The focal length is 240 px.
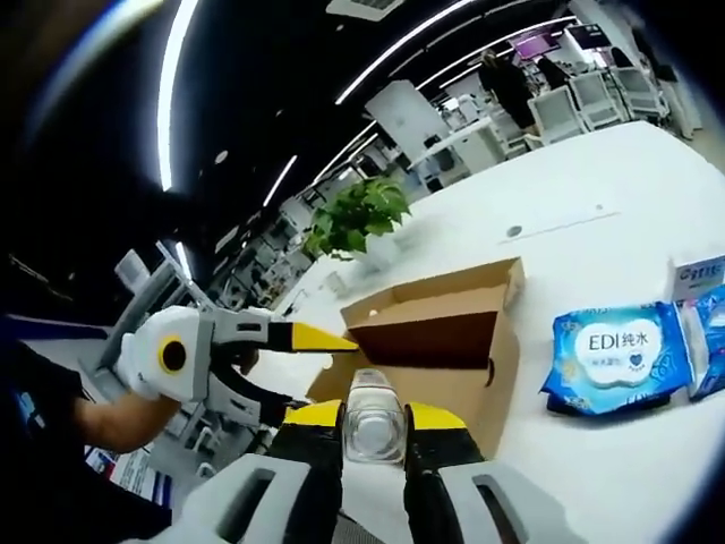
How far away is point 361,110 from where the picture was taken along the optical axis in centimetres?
468.9

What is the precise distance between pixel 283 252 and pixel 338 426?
652.7 centimetres

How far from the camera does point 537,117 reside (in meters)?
1.110

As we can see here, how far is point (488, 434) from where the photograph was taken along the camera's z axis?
0.591 ft

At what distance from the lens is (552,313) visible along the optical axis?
266mm

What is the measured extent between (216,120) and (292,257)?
4.130 metres

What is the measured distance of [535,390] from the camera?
21.5cm

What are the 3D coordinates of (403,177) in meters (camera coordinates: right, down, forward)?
(0.621, -2.344, 4.563)

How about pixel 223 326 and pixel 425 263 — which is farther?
pixel 425 263

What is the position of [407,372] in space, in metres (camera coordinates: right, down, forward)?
(0.056, 0.137, 0.382)

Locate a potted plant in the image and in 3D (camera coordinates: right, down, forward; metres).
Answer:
(357, 221), at (-0.048, -0.203, 0.687)

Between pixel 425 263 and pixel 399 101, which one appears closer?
pixel 425 263

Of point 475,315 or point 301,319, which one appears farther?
point 301,319

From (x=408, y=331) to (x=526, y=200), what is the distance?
48.2 cm

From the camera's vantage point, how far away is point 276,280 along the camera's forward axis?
19.345 feet

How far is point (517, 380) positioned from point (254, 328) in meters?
0.290

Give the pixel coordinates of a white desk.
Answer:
(589, 193)

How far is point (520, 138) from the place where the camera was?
2007 mm

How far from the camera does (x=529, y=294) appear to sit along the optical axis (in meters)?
0.319
